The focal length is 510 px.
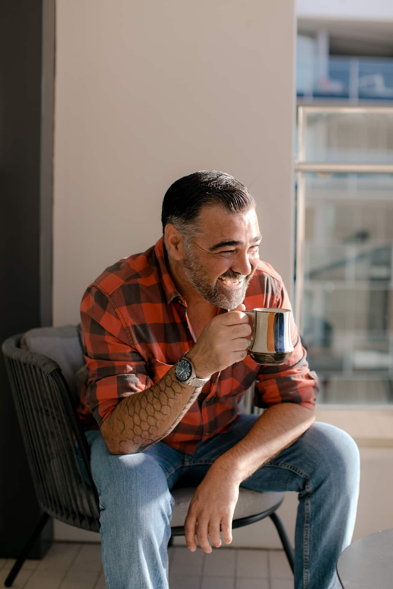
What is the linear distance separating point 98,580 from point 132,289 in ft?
3.45

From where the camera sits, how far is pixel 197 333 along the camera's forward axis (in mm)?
1417

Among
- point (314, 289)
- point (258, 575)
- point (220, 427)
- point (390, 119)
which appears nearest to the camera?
point (220, 427)

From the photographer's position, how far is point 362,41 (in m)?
16.1

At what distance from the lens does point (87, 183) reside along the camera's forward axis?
192 cm

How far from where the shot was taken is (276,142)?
1.87 meters

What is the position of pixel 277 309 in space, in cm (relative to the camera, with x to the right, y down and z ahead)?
(18, 3, 115)

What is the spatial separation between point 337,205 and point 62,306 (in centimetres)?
1626

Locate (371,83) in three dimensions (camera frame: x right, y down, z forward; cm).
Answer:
(532, -643, 1559)

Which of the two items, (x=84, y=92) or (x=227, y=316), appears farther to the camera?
(x=84, y=92)

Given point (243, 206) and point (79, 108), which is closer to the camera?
point (243, 206)

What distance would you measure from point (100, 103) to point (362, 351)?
54.8ft

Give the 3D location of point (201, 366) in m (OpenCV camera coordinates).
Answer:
(0.01, 0.16, 1.15)

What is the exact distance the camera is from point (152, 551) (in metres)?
1.03

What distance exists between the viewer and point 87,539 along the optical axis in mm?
1974

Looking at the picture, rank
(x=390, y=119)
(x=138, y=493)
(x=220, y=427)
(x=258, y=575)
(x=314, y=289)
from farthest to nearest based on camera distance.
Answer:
(x=314, y=289) > (x=390, y=119) > (x=258, y=575) > (x=220, y=427) > (x=138, y=493)

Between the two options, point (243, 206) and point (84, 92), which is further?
point (84, 92)

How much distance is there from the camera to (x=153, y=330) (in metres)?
1.33

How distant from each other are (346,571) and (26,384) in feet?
3.15

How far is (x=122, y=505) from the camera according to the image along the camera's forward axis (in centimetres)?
105

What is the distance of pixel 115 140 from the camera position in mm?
1906

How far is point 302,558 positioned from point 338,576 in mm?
449

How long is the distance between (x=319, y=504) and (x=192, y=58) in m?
1.54
